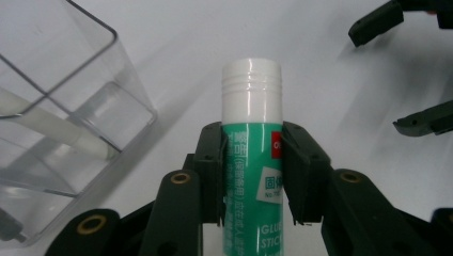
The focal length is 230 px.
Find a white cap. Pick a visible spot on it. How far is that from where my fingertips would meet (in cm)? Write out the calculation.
Where the fingertips would meet: at (246, 143), depth ≈ 11.4 cm
White cap: at (252, 75), depth ≈ 8.0 cm
Forward = object depth − fingertip depth = 8.0 − 11.4 = -3.4 cm
Right of the fingertips ≈ -0.1 cm
Down from the fingertips ≈ -2.6 cm
Distance = √(forward² + right² + down²) = √((-3.4)² + (-0.1)² + (-2.6)²) = 4.3 cm
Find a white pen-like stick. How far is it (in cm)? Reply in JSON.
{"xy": [38, 120], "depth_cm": 10.3}
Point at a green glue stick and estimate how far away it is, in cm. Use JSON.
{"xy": [252, 120], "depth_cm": 7.8}
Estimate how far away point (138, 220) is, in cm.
6.6
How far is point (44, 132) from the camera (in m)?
0.110
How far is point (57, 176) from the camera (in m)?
0.170
